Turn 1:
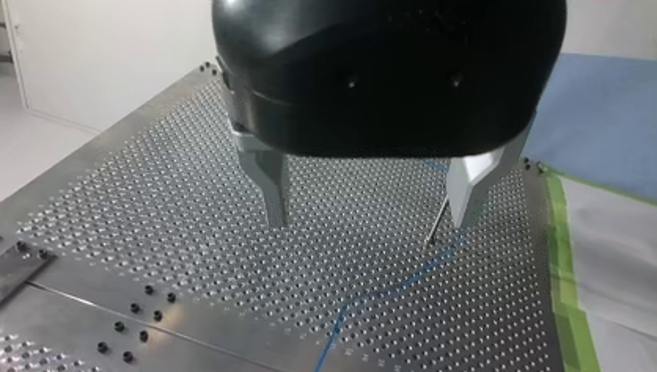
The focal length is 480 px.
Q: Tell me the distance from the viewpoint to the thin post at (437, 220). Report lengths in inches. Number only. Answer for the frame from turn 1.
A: 30.5
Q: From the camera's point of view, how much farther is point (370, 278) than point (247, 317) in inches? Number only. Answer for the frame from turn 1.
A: 3.8
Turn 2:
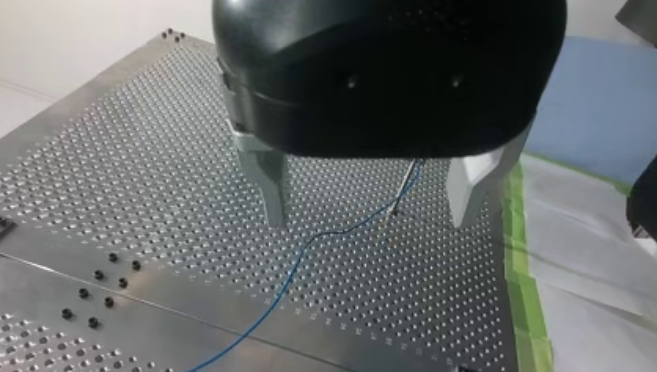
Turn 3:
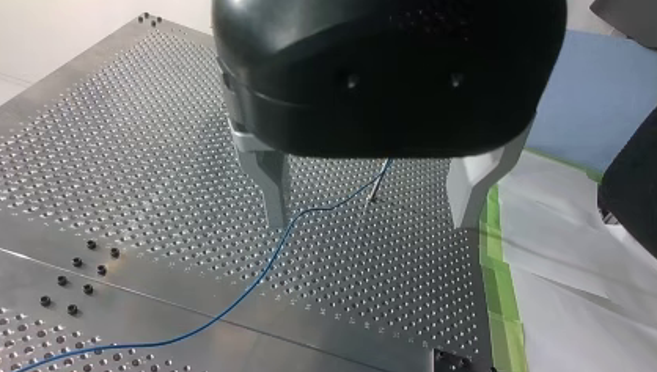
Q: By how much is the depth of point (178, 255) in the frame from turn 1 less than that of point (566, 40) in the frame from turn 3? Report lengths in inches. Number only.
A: 30.1
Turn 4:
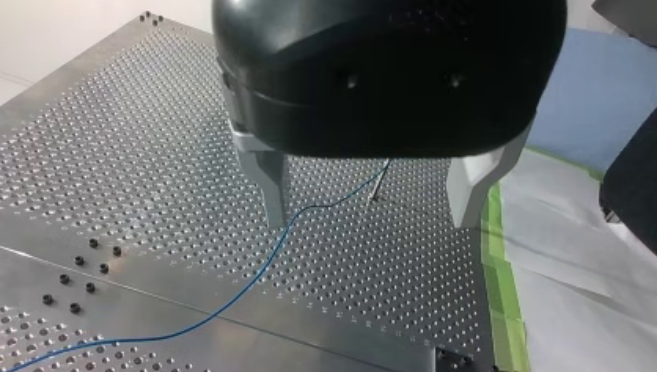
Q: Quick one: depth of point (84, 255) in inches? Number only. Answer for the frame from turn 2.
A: 22.9
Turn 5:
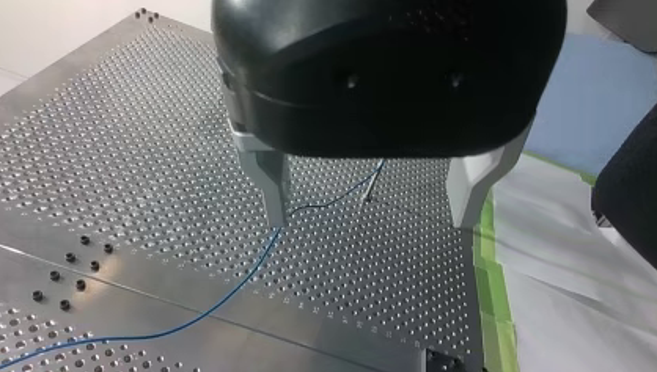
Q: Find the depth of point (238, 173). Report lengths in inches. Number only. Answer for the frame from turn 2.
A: 30.8
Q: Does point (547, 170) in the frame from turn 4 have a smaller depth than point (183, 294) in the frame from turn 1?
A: No
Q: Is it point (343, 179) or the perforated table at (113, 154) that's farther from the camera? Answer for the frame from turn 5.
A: point (343, 179)
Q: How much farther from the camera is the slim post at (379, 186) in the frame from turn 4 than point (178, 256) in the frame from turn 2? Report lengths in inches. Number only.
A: 7.8
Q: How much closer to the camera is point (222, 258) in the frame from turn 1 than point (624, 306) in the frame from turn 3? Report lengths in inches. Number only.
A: 5.5
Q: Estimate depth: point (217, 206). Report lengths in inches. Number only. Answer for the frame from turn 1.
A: 29.1
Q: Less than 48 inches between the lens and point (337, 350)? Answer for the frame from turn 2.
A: Yes
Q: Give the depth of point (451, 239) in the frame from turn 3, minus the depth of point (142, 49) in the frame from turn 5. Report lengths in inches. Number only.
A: -7.2
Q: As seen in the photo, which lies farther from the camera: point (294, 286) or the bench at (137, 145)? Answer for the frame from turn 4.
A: bench at (137, 145)
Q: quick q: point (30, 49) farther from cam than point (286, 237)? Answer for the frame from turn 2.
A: Yes
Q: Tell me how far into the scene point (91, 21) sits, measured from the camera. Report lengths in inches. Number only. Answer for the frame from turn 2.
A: 65.5
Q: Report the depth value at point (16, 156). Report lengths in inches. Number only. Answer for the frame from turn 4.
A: 26.2
